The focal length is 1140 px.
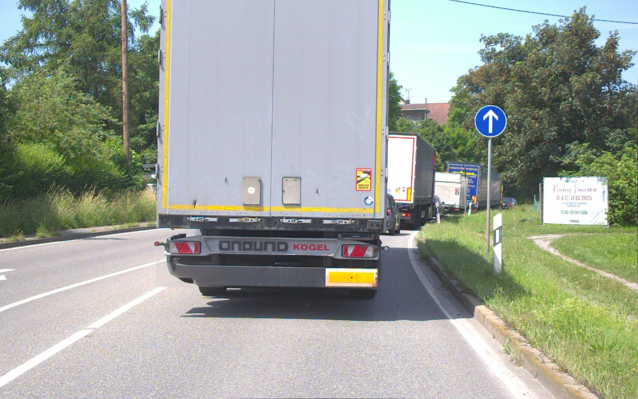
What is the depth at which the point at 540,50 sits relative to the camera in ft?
158

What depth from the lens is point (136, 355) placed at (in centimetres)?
1005

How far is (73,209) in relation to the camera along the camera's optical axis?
3330 cm

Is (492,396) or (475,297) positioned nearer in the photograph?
(492,396)

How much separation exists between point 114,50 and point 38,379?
144 feet

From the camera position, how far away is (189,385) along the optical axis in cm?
859

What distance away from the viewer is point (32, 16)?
55694 mm

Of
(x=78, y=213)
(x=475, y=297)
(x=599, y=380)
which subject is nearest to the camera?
(x=599, y=380)

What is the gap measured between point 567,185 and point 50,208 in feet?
66.7

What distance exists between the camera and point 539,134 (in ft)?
152

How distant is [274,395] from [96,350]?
2844 millimetres

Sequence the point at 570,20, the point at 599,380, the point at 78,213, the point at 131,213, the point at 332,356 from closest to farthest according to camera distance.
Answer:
the point at 599,380 < the point at 332,356 < the point at 78,213 < the point at 131,213 < the point at 570,20

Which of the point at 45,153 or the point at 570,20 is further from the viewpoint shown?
the point at 570,20

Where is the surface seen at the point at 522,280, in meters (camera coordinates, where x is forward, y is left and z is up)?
(15.51, -2.81, -1.14)

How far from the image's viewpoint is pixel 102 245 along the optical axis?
26375 mm

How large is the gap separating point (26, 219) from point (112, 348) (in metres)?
19.8

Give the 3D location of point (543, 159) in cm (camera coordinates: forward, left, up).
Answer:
(4618, -917, 144)

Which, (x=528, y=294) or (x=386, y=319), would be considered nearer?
(x=386, y=319)

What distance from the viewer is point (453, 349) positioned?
10.7 metres

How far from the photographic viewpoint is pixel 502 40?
55069mm

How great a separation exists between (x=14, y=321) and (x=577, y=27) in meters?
37.4

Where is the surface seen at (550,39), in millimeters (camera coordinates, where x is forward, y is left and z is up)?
(48541, -9942, 6610)

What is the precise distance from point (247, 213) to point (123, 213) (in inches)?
1015
